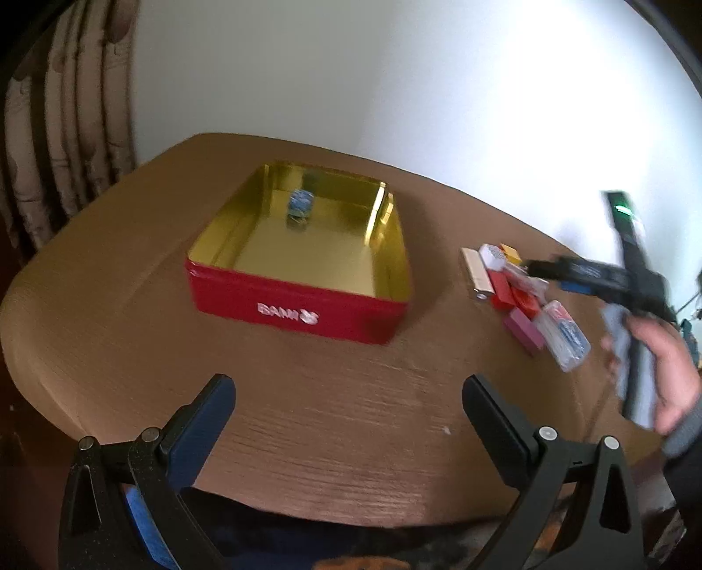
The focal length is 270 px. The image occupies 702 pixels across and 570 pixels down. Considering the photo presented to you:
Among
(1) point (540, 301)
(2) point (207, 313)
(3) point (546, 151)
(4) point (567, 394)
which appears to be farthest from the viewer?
(3) point (546, 151)

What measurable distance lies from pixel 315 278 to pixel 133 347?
194mm

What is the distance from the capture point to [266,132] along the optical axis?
0.527 meters

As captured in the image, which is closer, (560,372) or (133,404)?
(133,404)

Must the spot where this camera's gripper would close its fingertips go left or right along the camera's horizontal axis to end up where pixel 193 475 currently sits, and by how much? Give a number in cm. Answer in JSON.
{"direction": "left", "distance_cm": 4.8}

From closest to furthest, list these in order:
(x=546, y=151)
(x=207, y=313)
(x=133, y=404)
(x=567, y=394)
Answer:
1. (x=133, y=404)
2. (x=207, y=313)
3. (x=567, y=394)
4. (x=546, y=151)

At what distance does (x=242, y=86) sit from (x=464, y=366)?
2.238ft

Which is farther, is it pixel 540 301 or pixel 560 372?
pixel 540 301

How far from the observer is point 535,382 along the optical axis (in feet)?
0.837

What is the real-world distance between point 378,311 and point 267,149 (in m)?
0.459

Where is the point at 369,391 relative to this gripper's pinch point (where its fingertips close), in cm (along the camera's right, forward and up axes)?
(1.6, 7.6, -4.2)

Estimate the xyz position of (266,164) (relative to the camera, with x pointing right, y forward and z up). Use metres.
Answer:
(-0.114, 0.332, 0.183)

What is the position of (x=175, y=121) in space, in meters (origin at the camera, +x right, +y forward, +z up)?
(-0.460, 0.495, 0.462)

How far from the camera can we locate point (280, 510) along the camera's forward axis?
0.131m

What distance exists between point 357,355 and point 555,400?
259mm

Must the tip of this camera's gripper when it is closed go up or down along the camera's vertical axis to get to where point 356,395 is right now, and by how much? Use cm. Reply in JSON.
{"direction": "down", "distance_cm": 4.3}

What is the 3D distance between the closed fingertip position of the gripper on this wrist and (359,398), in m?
0.084

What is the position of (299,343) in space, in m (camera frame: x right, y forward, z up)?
(-0.041, 0.220, -0.039)

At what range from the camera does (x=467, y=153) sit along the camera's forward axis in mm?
495

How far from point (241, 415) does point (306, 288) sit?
10.4cm

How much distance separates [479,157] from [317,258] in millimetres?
457

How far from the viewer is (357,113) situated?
19.01 inches

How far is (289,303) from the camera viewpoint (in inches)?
7.88

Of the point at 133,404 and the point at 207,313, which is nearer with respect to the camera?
the point at 133,404

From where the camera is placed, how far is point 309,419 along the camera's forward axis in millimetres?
180

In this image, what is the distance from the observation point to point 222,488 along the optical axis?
0.429 feet

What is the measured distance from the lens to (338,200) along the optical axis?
38.7cm
